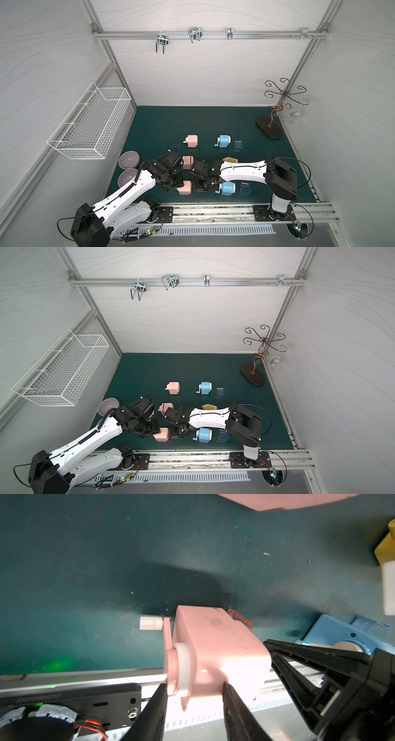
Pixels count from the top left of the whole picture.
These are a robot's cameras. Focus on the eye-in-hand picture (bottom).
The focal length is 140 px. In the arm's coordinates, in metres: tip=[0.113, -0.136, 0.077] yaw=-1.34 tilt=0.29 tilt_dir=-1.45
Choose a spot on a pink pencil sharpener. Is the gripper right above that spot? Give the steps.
Pink pencil sharpener: at (220, 649)
Spot straight below the gripper: (196, 693)
Error right in the picture ≈ 0.017 m
Error up in the picture ≈ 0.028 m
Picture right, in the arm's axes = (cos(yaw), sin(yaw)) = (cos(-1.34), sin(-1.34)) = (0.229, -0.973)
Picture up, in the arm's axes = (-sin(yaw), cos(yaw)) = (0.973, 0.229)
Move = error right · picture right + error up · picture up = 0.017 · (0.229, -0.973) + 0.028 · (0.973, 0.229) = (0.031, -0.010) m
New position = tip + move = (0.113, -0.136) + (0.031, -0.010) = (0.144, -0.146) m
Length of the move = √(0.031² + (-0.010)²) = 0.033 m
Lined up (within 0.02 m)? 0.033 ≥ 0.02, so no
